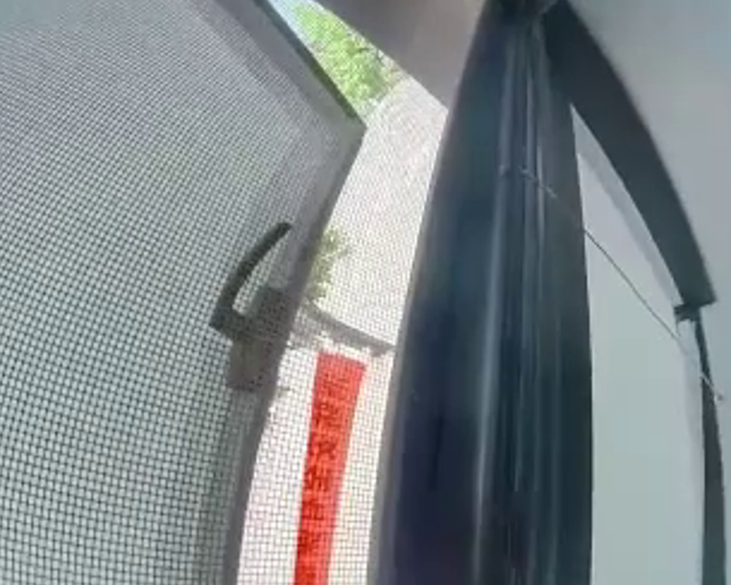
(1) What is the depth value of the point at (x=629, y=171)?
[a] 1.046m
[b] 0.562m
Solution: b
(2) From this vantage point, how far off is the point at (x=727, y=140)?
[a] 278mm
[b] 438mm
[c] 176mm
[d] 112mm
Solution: b
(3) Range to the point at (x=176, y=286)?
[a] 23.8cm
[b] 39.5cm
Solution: b
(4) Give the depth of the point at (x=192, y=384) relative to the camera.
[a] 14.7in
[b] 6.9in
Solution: a
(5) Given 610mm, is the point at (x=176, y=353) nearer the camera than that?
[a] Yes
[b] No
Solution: a
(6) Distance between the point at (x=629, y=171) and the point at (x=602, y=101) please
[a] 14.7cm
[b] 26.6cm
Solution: a
